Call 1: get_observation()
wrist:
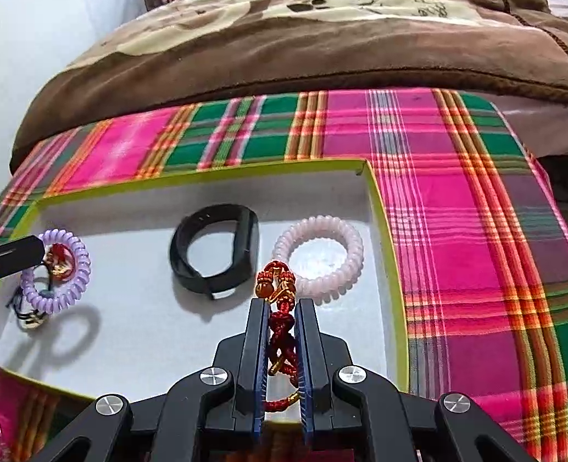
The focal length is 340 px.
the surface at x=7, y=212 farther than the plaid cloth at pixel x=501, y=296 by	14 cm.
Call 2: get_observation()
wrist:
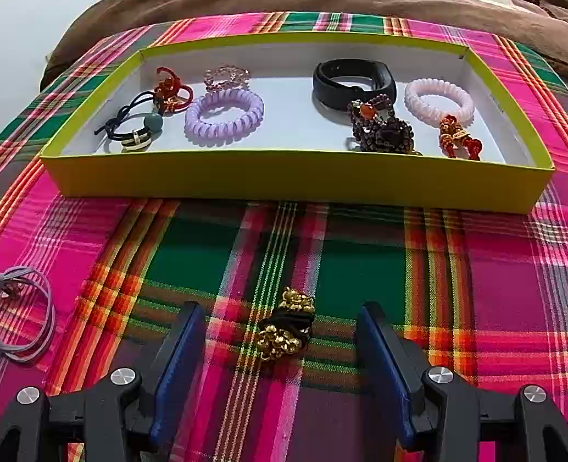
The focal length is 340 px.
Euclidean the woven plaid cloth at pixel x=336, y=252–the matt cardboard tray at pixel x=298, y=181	4 cm.
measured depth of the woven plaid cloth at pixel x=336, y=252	15 cm.
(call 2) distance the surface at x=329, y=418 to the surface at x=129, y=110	25 cm.
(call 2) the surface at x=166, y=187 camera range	16 cm.
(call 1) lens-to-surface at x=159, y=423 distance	6 cm.
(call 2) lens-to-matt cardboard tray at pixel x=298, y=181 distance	15 cm.
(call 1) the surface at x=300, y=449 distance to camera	13 cm.
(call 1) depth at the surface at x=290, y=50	62 cm.
